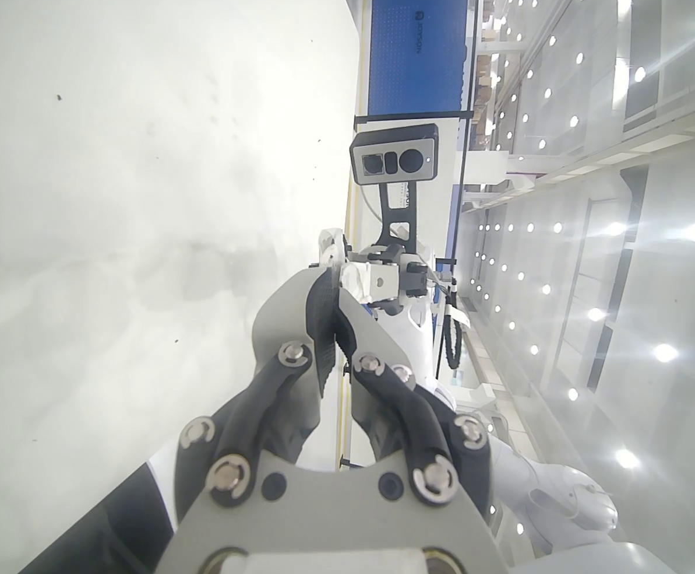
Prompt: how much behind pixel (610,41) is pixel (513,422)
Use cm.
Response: That's about 203 centimetres.

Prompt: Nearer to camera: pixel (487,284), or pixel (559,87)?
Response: Going with pixel (559,87).

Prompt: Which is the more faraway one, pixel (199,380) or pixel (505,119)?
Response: The farther one is pixel (505,119).

